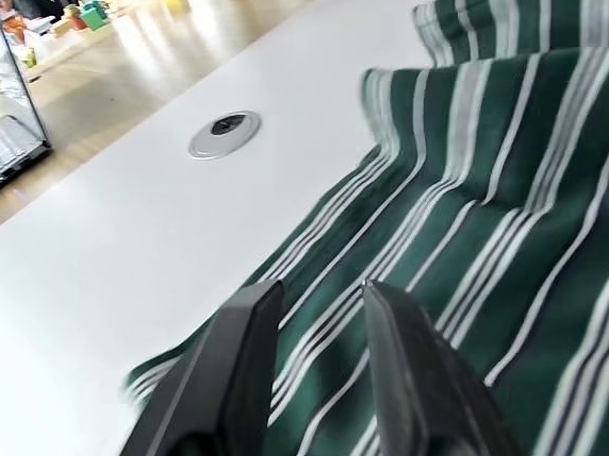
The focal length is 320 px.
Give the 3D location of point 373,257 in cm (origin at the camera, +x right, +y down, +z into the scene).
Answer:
(3.0, 1.3, 13.9)

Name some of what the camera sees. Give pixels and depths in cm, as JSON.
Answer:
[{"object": "T-shirt", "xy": [517, 191], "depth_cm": 13.5}, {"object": "grommet", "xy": [225, 135], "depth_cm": 26.0}]

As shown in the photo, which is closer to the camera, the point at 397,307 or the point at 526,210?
the point at 397,307

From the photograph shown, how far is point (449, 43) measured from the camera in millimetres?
194

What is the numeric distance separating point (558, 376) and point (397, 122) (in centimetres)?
13.2

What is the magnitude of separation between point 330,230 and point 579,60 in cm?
11.7

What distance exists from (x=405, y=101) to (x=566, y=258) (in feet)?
0.34

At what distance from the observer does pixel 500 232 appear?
12.5 centimetres

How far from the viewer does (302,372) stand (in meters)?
0.11

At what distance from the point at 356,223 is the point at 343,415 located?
0.276 feet

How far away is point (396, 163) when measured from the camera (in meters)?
0.17

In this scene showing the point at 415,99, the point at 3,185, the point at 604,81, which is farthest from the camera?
the point at 3,185

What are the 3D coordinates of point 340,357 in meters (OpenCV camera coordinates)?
(0.013, 0.047, 0.113)

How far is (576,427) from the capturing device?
0.255ft

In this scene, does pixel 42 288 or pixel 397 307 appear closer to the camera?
pixel 397 307

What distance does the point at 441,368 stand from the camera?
5.9 cm

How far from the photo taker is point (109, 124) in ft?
1.20

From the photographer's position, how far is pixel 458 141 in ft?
0.50
